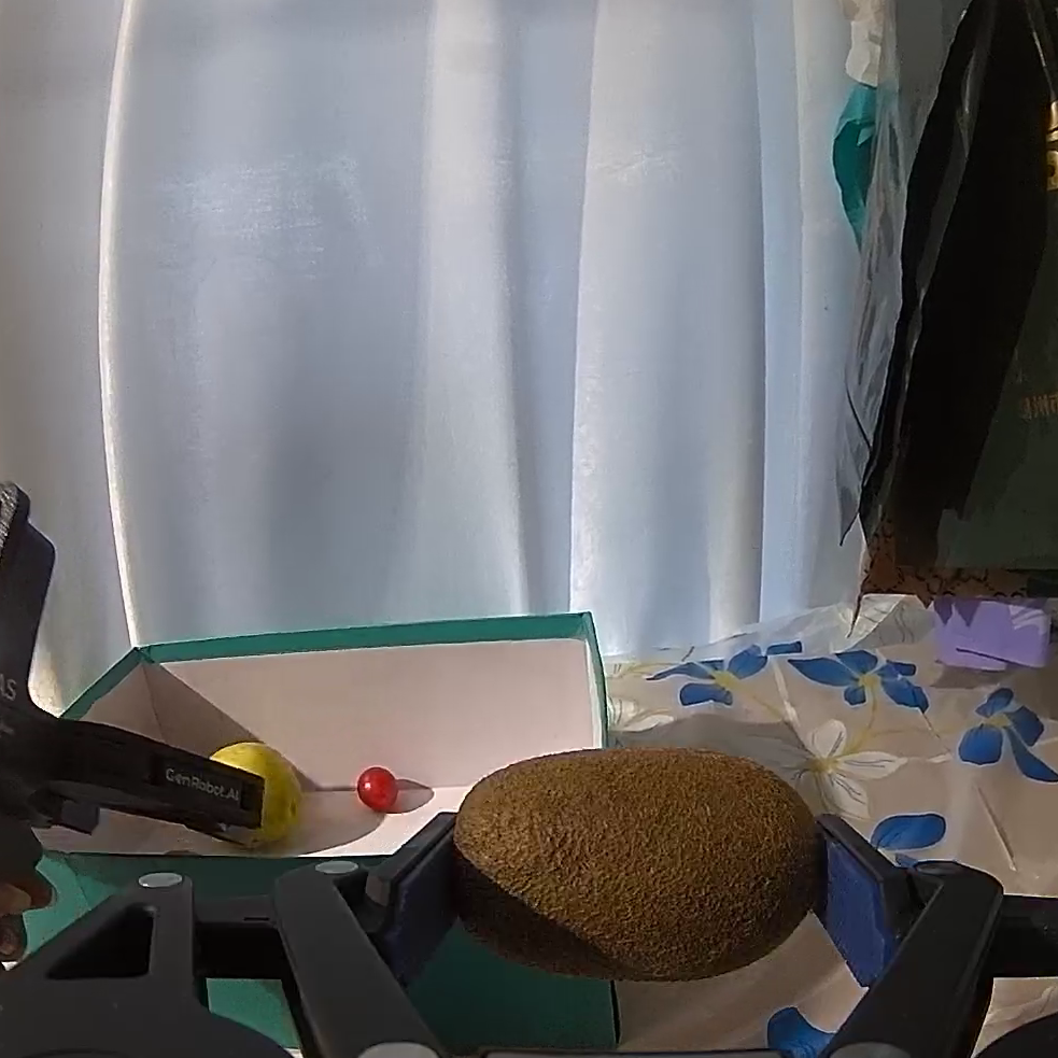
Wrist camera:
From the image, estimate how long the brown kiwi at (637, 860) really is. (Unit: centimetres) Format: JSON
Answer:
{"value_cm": 5.7}
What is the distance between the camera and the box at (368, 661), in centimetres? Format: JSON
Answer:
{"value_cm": 43.9}
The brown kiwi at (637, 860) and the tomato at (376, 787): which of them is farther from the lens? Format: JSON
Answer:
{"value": "tomato"}
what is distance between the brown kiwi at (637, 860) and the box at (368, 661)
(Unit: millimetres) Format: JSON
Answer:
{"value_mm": 358}
